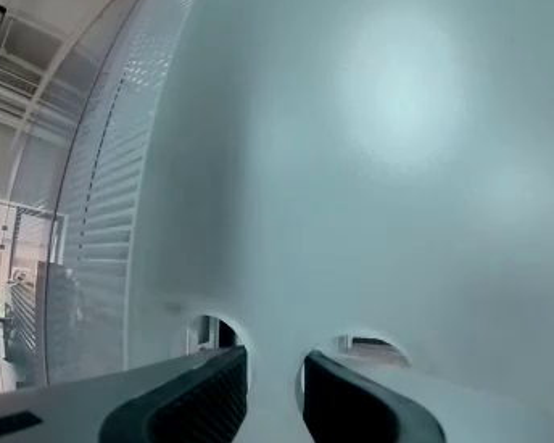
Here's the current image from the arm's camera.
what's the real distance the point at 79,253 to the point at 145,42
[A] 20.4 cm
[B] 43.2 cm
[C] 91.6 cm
[B]
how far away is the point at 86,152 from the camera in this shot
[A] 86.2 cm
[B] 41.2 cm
[B]
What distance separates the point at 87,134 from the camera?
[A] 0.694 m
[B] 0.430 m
[B]
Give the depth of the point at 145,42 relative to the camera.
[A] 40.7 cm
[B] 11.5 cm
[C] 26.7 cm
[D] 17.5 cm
[A]
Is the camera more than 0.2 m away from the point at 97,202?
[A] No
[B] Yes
[B]
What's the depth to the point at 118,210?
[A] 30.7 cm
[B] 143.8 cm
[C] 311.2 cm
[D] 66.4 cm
[A]
